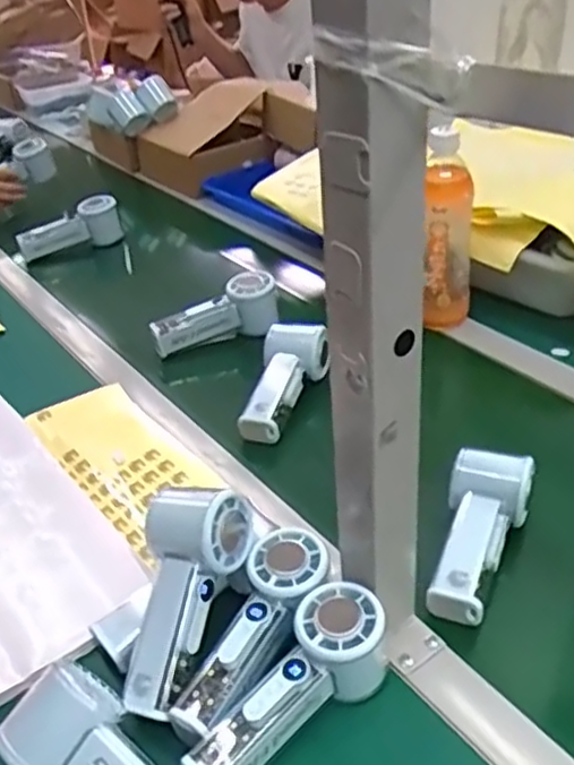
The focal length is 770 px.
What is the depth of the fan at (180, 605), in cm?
52.6
